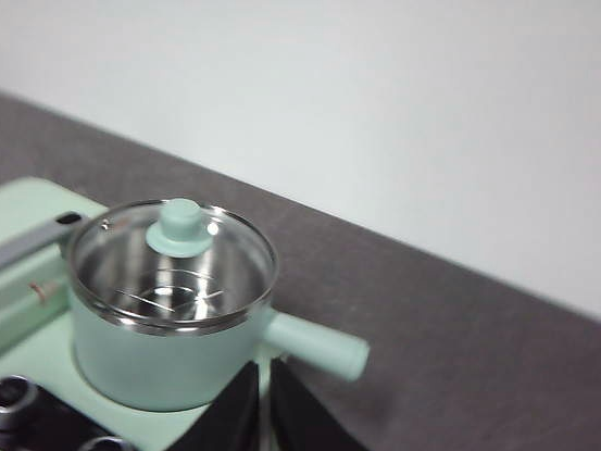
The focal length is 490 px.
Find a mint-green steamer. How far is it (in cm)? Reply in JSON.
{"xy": [172, 277], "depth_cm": 43.2}
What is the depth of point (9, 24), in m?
0.866
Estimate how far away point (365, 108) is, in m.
0.686
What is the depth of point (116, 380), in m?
0.353
